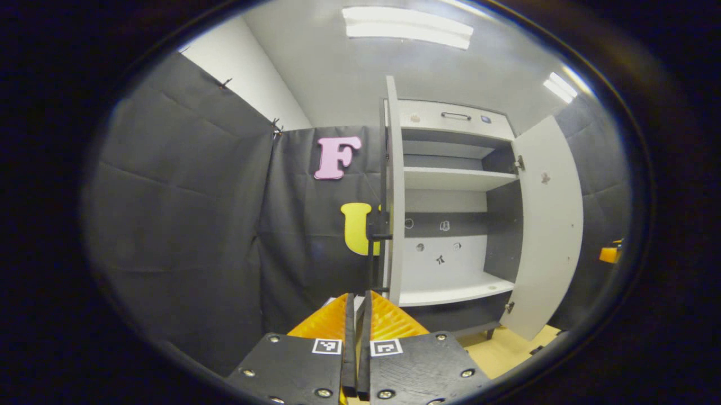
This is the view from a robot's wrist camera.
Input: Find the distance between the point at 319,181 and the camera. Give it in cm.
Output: 56.6 cm
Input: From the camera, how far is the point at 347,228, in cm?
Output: 53.2 cm
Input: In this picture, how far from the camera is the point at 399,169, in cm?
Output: 14.9 cm
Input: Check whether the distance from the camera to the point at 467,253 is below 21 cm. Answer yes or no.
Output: no
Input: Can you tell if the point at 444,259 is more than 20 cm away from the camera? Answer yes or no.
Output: yes
